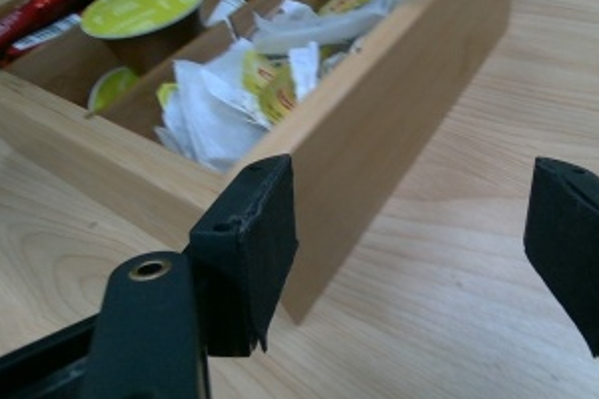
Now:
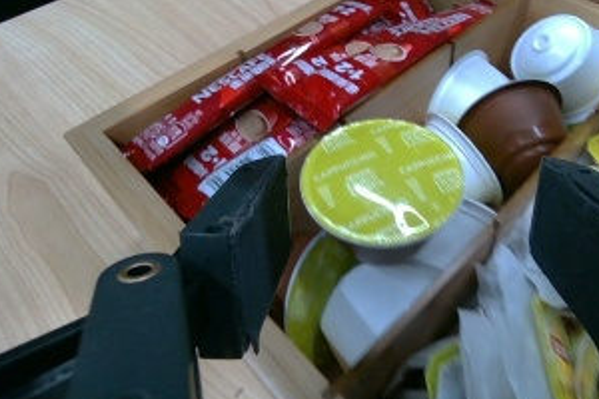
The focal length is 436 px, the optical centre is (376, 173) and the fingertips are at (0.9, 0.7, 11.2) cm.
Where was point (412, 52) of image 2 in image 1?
out of view
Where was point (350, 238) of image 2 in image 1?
[110, 36]
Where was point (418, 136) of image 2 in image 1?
out of view
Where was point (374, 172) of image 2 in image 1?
[135, 2]
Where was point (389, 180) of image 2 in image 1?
[144, 4]
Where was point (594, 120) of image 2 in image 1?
out of view
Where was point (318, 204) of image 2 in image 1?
[91, 25]
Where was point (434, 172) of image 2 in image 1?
out of view
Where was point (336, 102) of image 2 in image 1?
out of view
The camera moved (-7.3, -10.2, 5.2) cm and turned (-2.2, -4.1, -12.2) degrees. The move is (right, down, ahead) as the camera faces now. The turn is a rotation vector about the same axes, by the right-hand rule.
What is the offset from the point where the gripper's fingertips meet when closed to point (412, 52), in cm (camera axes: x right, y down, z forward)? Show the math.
Match in image 1: out of view, so can't triangulate
Depth by eye: about 18.9 cm
Right of the camera = (x - centre x) * depth / focal length = (412 - 376) * 18.9 / 436 = 1.6 cm
Down from the camera = (y - centre y) * depth / focal length = (52 - 173) * 18.9 / 436 = -5.2 cm
From the fingertips = (right, down, depth) - fingertips = (1.6, -5.2, 18.9) - (0.9, 0.7, 11.2) = (0.7, -5.9, 7.7) cm
Between the fingers? no
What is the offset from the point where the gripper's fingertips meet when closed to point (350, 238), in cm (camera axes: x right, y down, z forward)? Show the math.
Match in image 1: (110, 36)
Lens distortion: small
Corrected for the turn = (110, 36) rotated by (2.2, 4.1, 12.2) degrees = (183, -26)
Shift in y = -26 - 238 = -264 px
Pixels from centre = -26 - 173 = -199 px
Depth = (focal length * move down - pixels from centre * move ahead) / shift = (436 * (-10.2) - (-199) * 5.2) / (-264) = (-4447.2 - (-1034.8)) / (-264) = -3412.4 / (-264) = 12.9 cm
Right of the camera = (x - centre x) * depth / focal length = (350 - 376) * 12.9 / 436 = -0.8 cm
Down from the camera = (y - centre y) * depth / focal length = (238 - 173) * 12.9 / 436 = 1.9 cm
From the fingertips = (right, down, depth) - fingertips = (-0.8, 1.9, 12.9) - (0.9, 0.7, 11.2) = (-1.7, 1.2, 1.7) cm
Between the fingers? maybe
